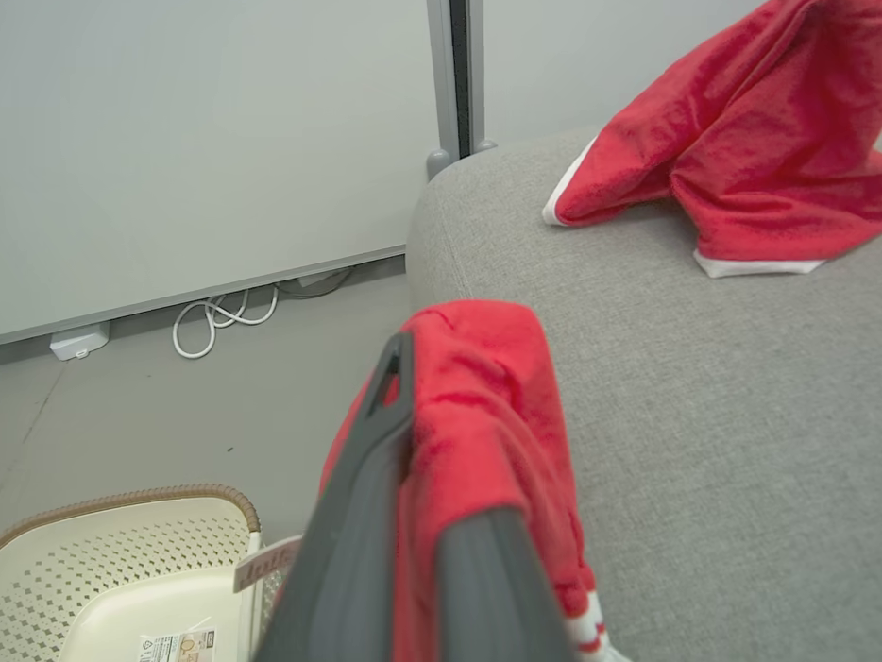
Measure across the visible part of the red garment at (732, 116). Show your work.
True size ~ 12.5 cm
Opposite edges: (732, 25), (732, 260)
Apparent size = 260 - 25 = 235 px
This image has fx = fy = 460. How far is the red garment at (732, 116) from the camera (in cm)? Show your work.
Distance from the camera = focal length * true size / apparent size = 460 * 12.5 / 235 = 24.5 cm
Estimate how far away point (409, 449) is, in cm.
7.2
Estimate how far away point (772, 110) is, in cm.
22.8
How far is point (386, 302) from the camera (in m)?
0.855
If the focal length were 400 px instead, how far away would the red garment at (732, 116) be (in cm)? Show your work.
Distance from the camera = focal length * true size / apparent size = 400 * 12.5 / 235 = 21.3 cm
